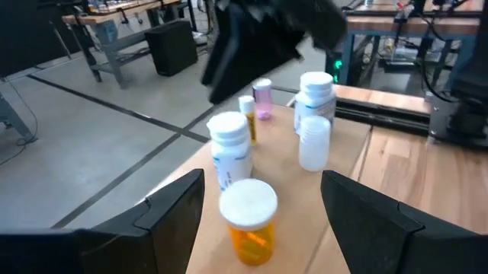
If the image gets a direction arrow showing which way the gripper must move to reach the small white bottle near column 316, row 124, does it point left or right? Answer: Right
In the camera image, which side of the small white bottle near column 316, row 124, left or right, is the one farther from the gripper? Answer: Right
